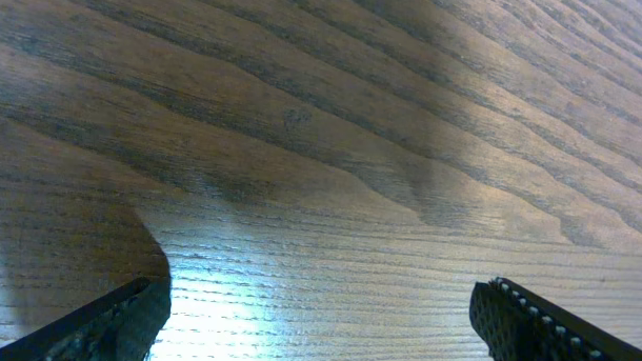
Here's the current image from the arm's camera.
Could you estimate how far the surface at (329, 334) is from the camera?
12.3 cm
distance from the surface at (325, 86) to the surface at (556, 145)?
10.8 cm
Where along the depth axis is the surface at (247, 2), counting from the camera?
9.0 cm
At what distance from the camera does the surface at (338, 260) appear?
11.7 cm
